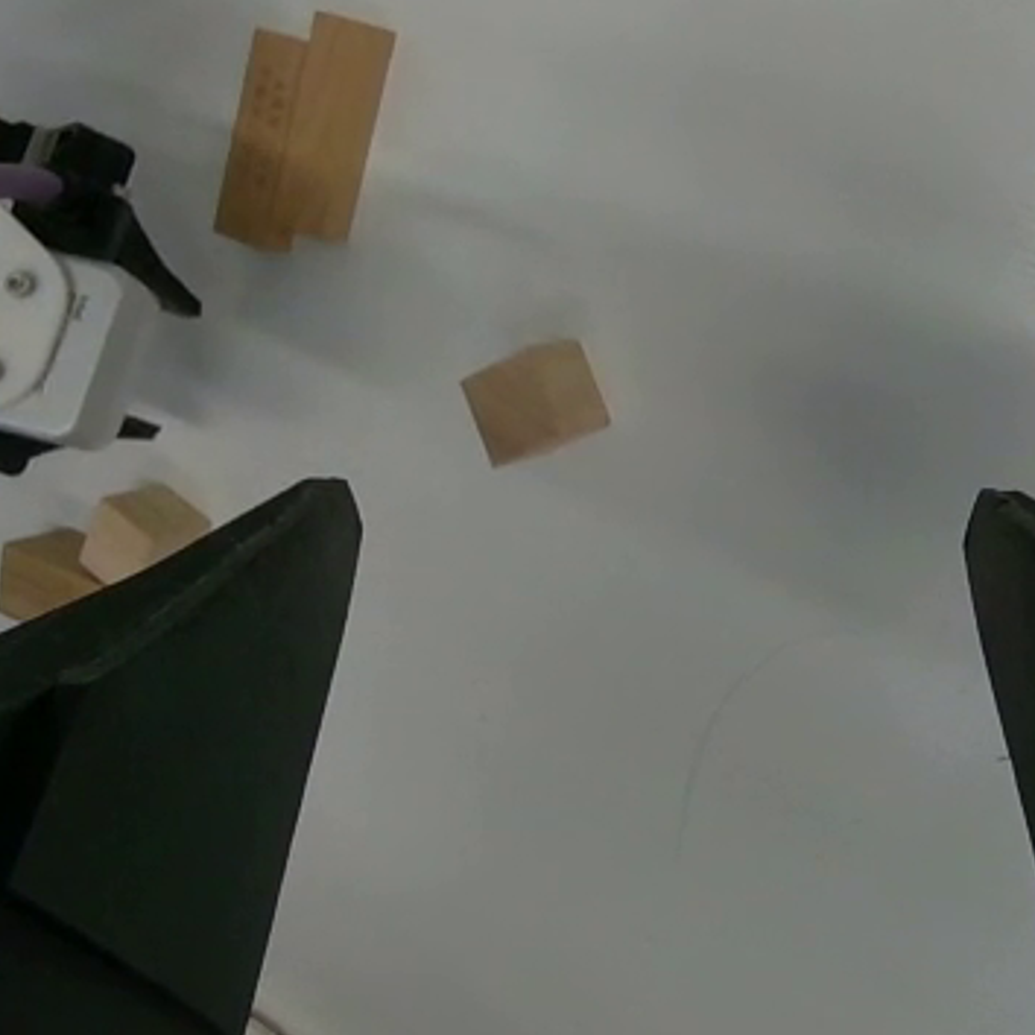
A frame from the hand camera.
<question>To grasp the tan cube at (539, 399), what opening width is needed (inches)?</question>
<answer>About 1.5 in.</answer>
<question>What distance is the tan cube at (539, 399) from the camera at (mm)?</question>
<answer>About 345 mm.</answer>
